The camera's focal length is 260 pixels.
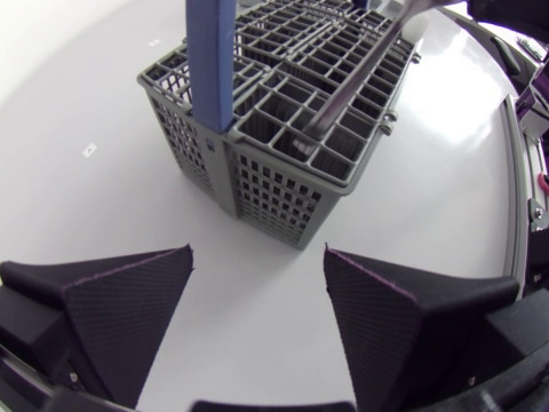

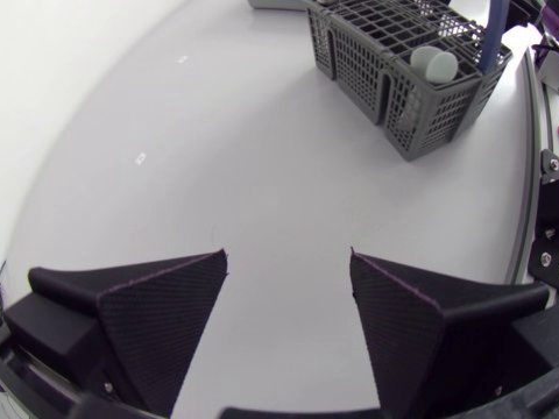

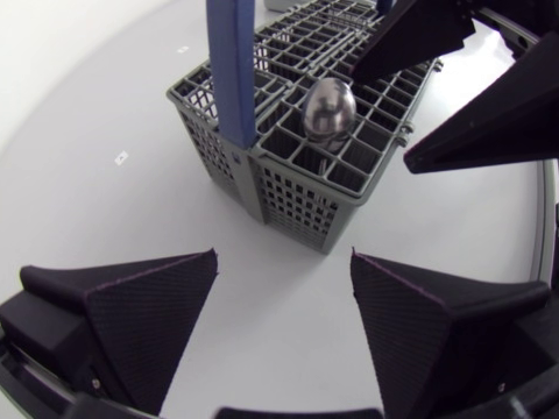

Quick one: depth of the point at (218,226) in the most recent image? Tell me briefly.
9.7 inches from the camera.
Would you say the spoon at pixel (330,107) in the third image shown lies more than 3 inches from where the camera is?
yes
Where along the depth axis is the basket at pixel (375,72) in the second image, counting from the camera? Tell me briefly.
Depth: 8.9 inches.
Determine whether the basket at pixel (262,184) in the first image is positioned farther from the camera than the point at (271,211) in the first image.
no
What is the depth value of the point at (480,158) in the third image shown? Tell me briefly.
Maybe 2.7 inches.
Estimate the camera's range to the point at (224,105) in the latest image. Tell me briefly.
4.5 inches, roughly.
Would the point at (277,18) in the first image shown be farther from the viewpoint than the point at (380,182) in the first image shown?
no
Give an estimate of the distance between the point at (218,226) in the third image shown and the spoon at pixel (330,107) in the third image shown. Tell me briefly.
Best guess: 6.6 inches.
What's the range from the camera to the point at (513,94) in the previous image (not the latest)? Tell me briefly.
10.3 inches from the camera.
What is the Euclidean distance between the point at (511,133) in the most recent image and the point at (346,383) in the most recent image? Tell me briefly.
Around 8.4 inches.
